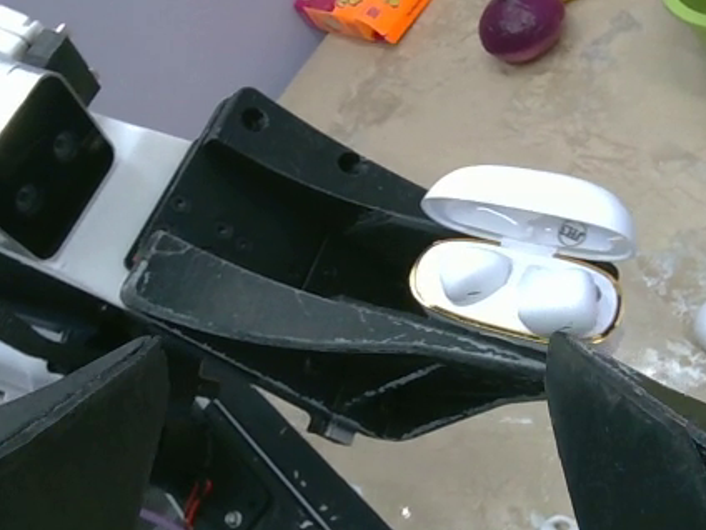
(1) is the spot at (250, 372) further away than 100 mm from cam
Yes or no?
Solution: yes
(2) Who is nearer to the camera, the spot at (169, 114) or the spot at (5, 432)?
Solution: the spot at (5, 432)
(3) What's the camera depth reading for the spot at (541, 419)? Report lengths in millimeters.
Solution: 454 mm
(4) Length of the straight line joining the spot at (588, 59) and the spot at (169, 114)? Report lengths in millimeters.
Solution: 462 mm
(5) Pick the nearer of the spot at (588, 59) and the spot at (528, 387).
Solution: the spot at (528, 387)
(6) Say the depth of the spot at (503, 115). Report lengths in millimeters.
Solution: 593 mm
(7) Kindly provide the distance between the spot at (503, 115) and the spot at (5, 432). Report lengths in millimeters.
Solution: 560 mm
